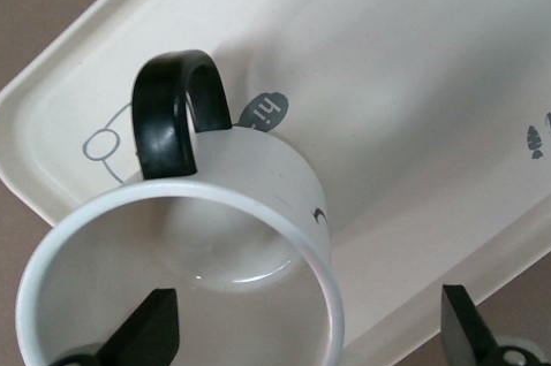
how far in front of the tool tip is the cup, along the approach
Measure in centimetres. 4.8
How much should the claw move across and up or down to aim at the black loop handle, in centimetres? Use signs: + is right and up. [-3.9, 7.9]
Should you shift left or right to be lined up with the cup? left
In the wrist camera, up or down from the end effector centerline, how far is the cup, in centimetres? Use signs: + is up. 1.4
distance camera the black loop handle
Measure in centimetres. 13.2
